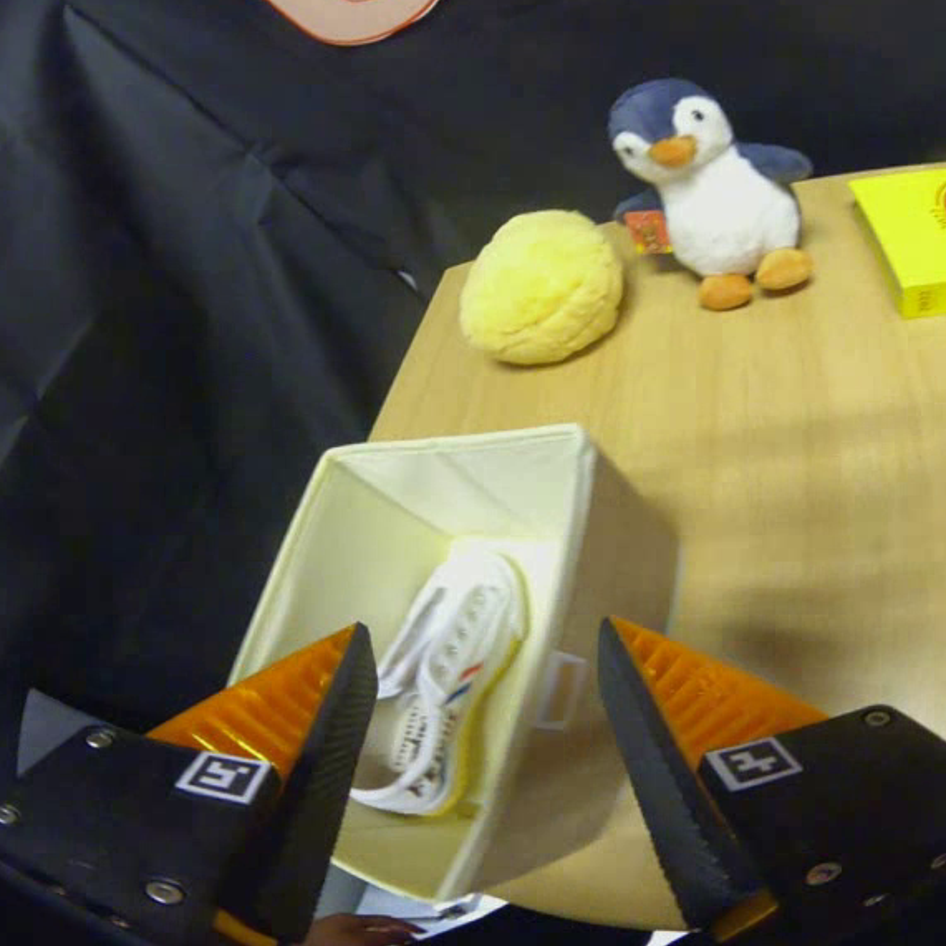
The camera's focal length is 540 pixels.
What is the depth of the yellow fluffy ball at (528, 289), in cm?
47.7
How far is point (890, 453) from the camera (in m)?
0.277
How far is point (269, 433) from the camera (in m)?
0.968
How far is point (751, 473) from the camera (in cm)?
33.5
